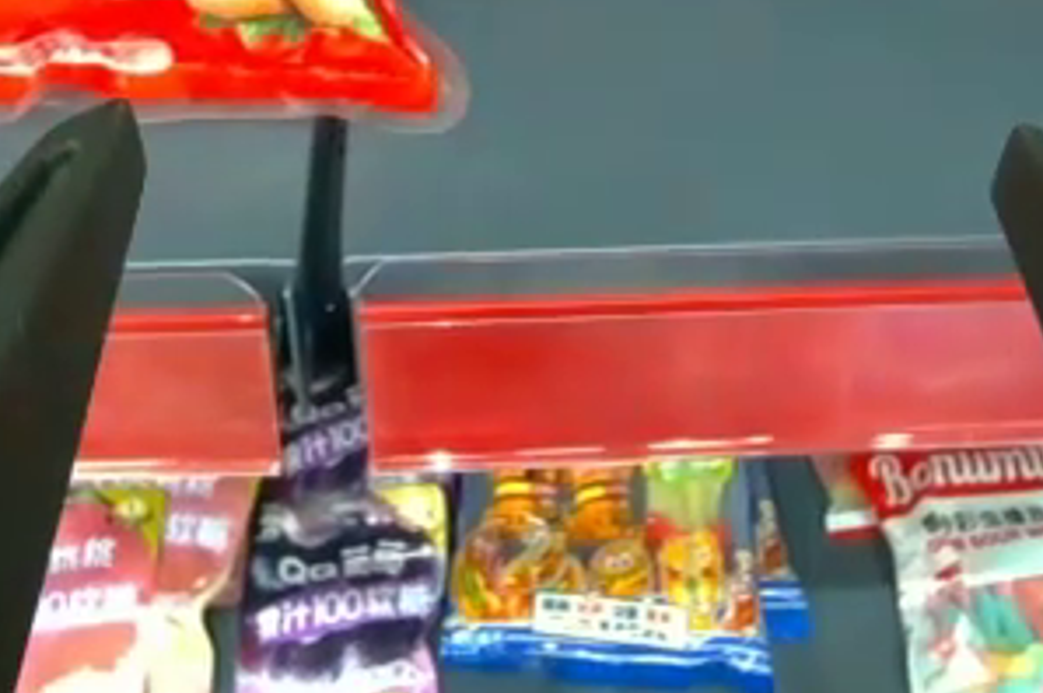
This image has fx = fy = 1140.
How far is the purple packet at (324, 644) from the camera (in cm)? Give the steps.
True size: about 10.4 cm
Edges: (239, 644), (432, 644)
Size in pixels = 432 - 239 = 193 px
Depth = focal length * true size / size in pixels = 1140 * 10.4 / 193 = 61.4 cm
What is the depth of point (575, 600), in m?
0.573
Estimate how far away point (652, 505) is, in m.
0.604
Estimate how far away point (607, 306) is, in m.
0.238
